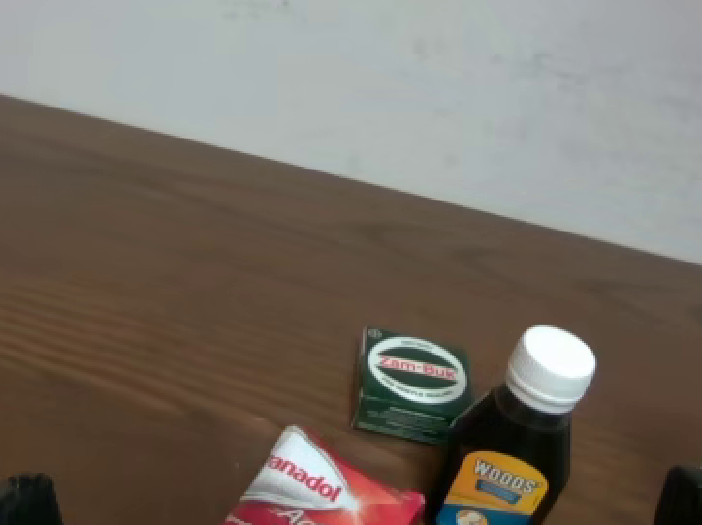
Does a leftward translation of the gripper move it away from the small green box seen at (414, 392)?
Yes.
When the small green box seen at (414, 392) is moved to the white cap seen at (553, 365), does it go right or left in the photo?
right
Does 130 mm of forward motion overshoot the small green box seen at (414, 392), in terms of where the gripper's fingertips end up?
No.
